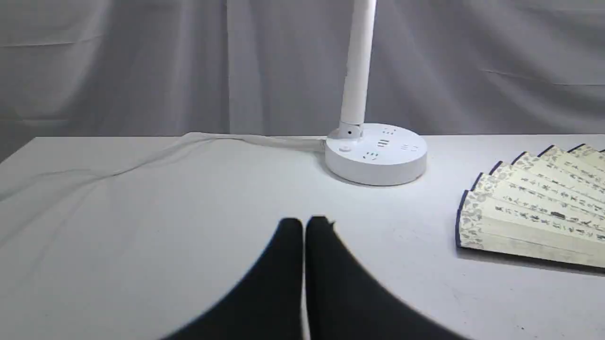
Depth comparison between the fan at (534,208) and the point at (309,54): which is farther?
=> It would be the point at (309,54).
